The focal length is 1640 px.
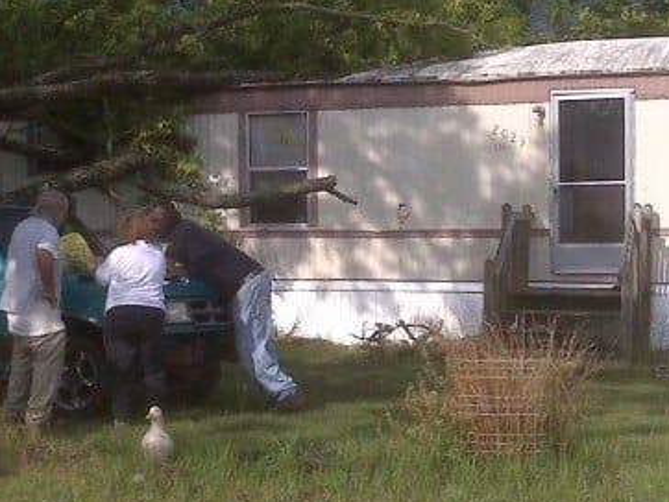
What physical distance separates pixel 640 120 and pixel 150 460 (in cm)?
852

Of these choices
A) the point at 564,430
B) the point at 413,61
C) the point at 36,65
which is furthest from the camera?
the point at 413,61

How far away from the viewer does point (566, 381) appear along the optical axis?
937cm

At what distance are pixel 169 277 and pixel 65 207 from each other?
103 centimetres

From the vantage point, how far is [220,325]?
11871 mm

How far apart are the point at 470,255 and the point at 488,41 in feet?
16.3

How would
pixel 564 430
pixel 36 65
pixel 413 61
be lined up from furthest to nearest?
pixel 413 61 > pixel 36 65 > pixel 564 430

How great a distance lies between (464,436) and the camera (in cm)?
922

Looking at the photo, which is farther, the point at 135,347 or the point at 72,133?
the point at 72,133

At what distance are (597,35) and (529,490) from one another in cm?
1538

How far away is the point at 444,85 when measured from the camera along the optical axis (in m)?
16.7

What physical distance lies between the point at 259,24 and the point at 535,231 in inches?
157

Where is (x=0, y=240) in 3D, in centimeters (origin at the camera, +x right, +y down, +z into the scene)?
(-244, -7, 1190)

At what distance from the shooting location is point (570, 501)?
8.52 metres

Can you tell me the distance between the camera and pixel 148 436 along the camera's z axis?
9020mm

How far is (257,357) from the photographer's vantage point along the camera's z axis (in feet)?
38.2

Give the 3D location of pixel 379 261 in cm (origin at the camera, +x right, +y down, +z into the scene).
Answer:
(47, 11, 1699)

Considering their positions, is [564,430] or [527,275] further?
[527,275]

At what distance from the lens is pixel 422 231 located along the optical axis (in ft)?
55.4

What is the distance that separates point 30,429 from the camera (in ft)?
33.2

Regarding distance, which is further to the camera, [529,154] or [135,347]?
[529,154]

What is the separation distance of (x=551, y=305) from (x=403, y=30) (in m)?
4.33

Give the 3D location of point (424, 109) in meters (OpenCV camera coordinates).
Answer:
(0.91, -1.44, 16.79)
